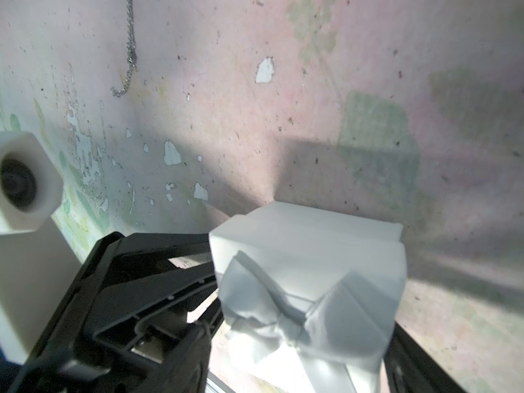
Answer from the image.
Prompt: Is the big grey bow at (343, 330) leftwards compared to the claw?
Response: nope

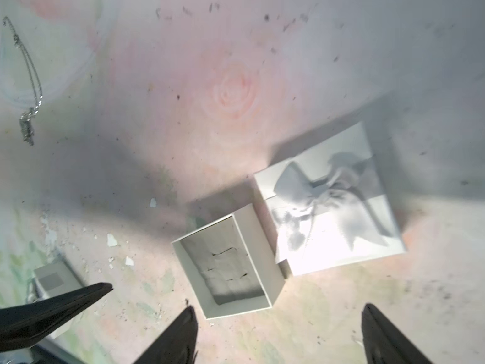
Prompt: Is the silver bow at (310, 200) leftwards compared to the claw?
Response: nope

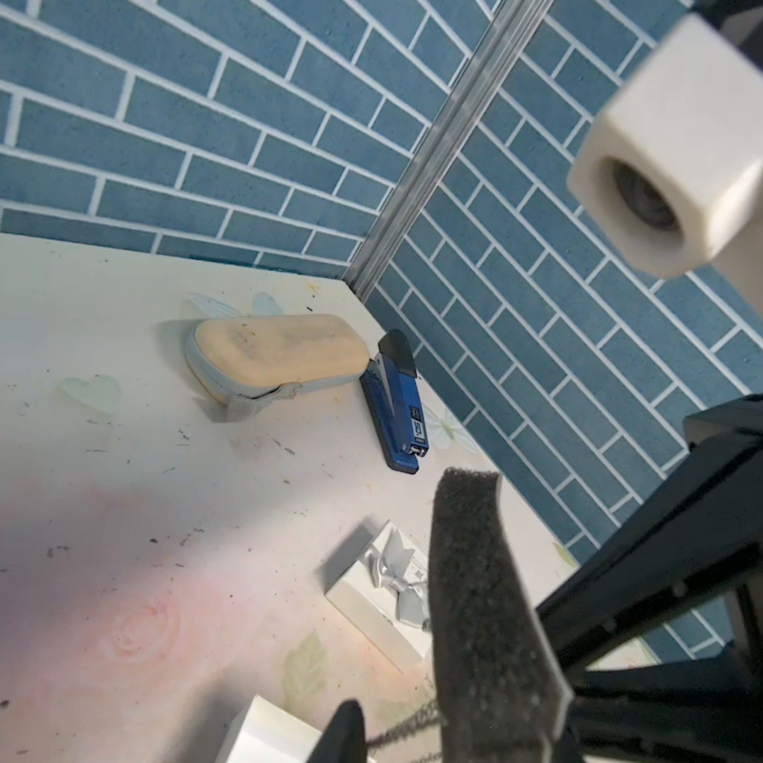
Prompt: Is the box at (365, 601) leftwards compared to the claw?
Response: yep

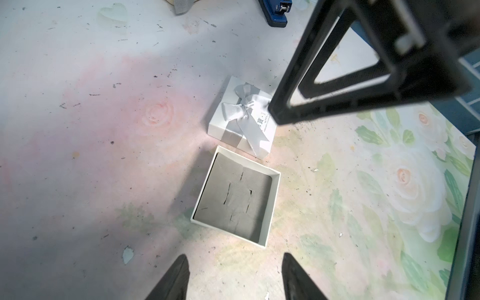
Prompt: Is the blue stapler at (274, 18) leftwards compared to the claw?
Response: nope

